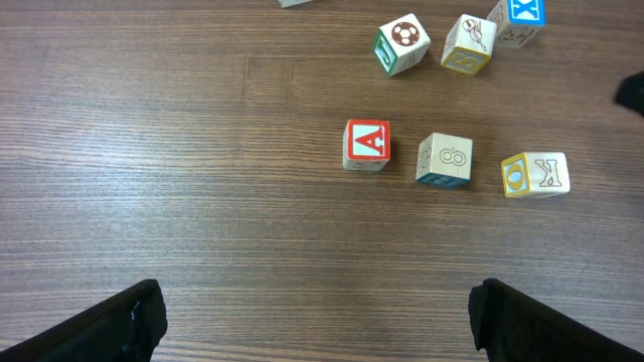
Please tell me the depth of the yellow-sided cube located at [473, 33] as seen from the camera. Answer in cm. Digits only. 24.9
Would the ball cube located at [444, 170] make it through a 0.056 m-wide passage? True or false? true
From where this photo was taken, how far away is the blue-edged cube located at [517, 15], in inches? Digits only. 10.0
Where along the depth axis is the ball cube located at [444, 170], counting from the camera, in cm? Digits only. 22.5
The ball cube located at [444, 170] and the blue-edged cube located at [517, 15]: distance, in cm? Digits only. 14.5
